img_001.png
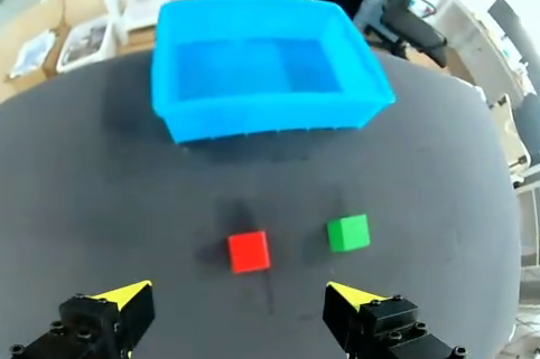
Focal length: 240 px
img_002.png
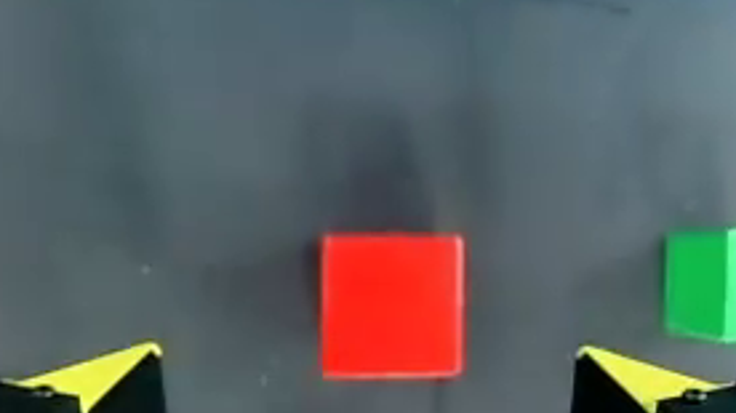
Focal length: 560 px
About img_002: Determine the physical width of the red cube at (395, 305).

3.0 centimetres.

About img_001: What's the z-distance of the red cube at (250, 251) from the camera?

18.9 centimetres.

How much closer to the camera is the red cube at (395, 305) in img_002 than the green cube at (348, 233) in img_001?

8.6 centimetres.

